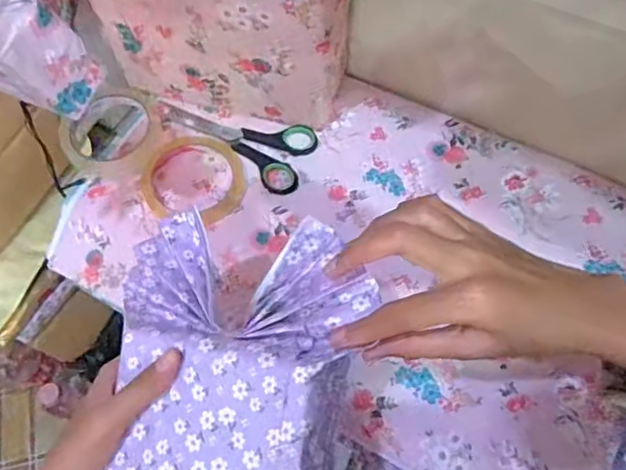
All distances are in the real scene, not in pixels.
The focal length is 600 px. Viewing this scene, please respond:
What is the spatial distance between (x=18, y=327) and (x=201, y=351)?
738 mm

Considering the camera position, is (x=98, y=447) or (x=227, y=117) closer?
(x=98, y=447)

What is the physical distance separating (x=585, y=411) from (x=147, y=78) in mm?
488

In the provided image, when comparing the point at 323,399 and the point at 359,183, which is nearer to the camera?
the point at 323,399

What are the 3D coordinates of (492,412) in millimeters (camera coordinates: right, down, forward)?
(142, 141, 476)

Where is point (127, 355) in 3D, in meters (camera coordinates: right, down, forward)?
(-0.113, 0.073, 0.359)

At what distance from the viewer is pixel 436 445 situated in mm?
477

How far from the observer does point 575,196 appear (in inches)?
21.53

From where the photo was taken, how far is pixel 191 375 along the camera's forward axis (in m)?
0.343

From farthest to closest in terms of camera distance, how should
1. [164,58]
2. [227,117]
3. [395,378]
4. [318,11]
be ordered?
[227,117] → [164,58] → [395,378] → [318,11]

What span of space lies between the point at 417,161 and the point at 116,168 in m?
0.290

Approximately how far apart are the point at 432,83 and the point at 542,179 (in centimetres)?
13.7

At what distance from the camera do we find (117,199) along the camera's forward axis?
557 mm

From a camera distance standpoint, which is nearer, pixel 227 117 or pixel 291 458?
pixel 291 458

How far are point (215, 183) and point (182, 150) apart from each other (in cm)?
4.8

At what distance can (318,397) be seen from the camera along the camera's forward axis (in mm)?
326

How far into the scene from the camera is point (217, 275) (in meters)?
0.524

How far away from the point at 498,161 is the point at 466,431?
25.0 cm

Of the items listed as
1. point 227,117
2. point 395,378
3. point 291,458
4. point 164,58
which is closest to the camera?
point 291,458

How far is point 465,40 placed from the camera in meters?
0.523

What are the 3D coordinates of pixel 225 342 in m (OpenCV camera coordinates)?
(-0.051, 0.062, 0.344)

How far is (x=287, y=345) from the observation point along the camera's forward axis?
353 millimetres

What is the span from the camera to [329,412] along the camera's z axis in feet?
1.141
